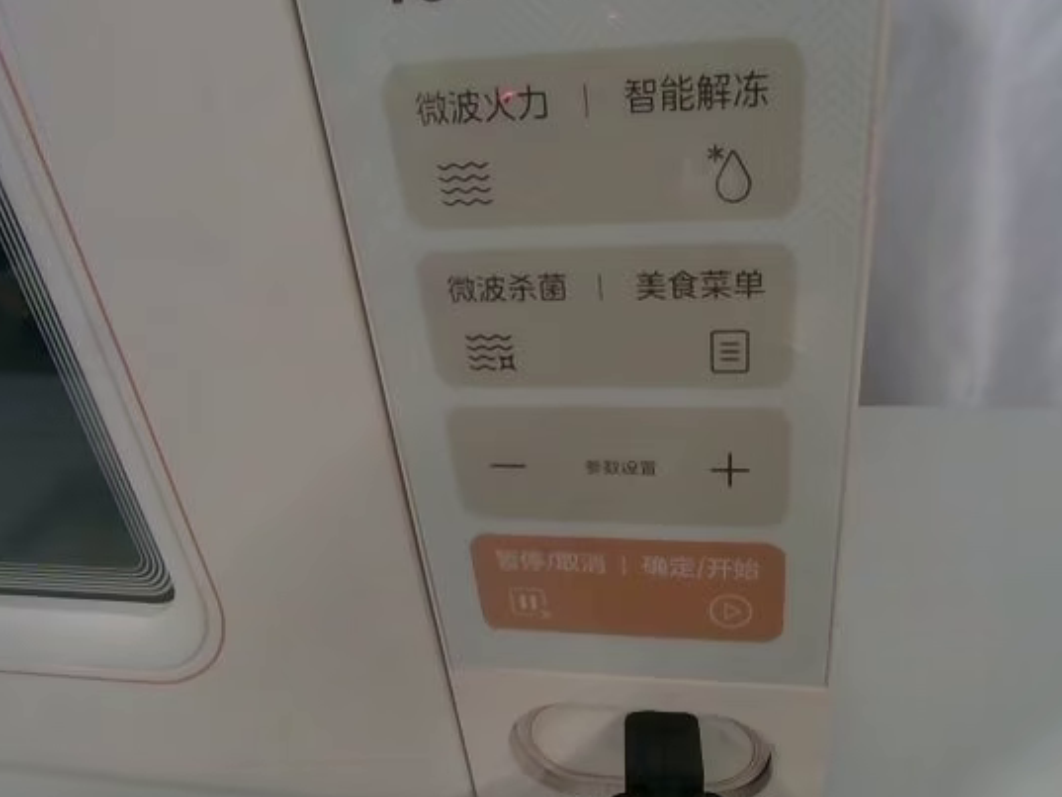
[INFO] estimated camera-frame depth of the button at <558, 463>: 136 mm
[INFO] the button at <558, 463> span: 59 mm
